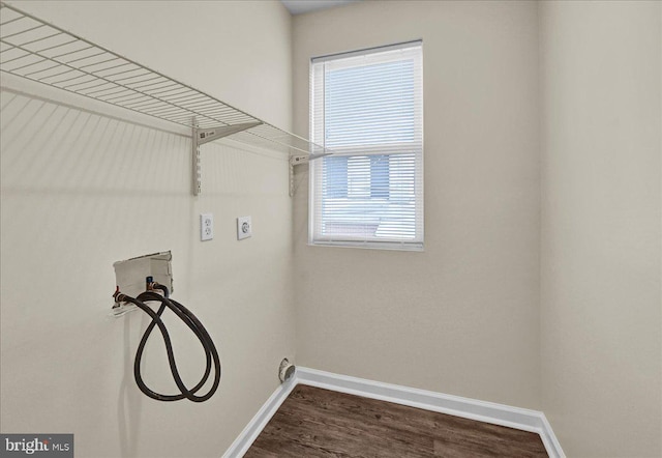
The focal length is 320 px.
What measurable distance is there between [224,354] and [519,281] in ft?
5.20

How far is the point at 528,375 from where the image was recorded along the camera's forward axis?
70.2 inches

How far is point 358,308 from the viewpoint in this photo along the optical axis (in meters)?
2.09

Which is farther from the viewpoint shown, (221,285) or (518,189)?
(518,189)

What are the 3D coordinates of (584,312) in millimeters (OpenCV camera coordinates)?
(986, 323, 1247)

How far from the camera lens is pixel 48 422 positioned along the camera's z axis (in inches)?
32.4

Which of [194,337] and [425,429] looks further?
[425,429]

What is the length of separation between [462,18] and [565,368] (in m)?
1.88

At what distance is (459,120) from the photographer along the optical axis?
1.83 meters

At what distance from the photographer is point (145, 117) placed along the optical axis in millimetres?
1080

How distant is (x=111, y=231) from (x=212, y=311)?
59 centimetres

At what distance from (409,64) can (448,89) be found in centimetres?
29

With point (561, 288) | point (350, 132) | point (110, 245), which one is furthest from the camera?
point (350, 132)

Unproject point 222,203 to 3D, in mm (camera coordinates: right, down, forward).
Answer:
(-498, -117, 1479)

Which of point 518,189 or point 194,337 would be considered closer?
point 194,337

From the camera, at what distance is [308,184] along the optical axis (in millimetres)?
2152

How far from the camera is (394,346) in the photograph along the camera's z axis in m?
2.02

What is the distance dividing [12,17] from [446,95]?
1.81 metres

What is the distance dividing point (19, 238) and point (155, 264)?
397 mm

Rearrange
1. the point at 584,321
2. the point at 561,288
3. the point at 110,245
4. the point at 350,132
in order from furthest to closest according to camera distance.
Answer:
1. the point at 350,132
2. the point at 561,288
3. the point at 584,321
4. the point at 110,245

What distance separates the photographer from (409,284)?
77.7 inches

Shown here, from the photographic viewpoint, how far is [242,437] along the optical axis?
1.62 m

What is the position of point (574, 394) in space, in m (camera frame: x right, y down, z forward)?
(1.02, 0.69, 1.34)
